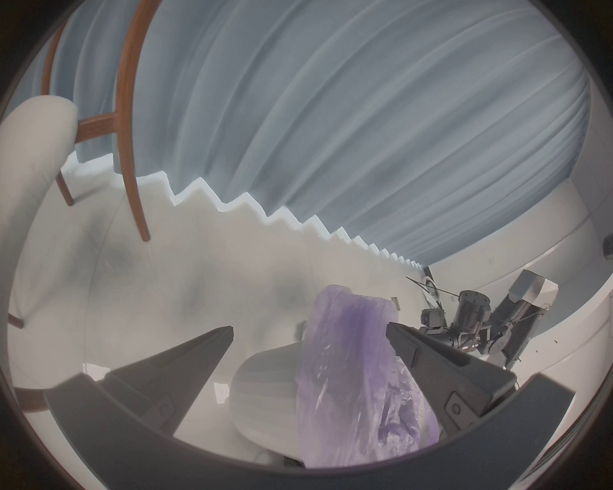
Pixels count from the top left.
> am i right that the spot at (410,226) is further from camera than the spot at (202,271)
Yes.
> What distance is the spot at (378,124) from the camera at? Roughly is fine. Tell me briefly.
Depth: 18 inches.
> What's the distance from my viewpoint to the spot at (334,202)? Roughly is fine. Tell me briefly.
It's roughly 33 inches from the lens.
> distance from the spot at (456,229) to the spot at (378,124)? Roughly is fine. Tell me briefly.
The distance is about 53 inches.
> Camera-to-spot at (456,229) range? Roughly is fine. Tell me briefly.
Roughly 45 inches.
> Give me the range from the camera to the spot at (420,116). Roughly is fine. Tell me briefly.
Estimated at 15 inches.
> the depth at the spot at (293,241)? Roughly is fine. Tell me briefly.
Around 31 inches.
> How much is the distance from the spot at (410,226) to the spot at (293,241)? Roughly is fine. Tell me briefly.
They're about 34 inches apart.
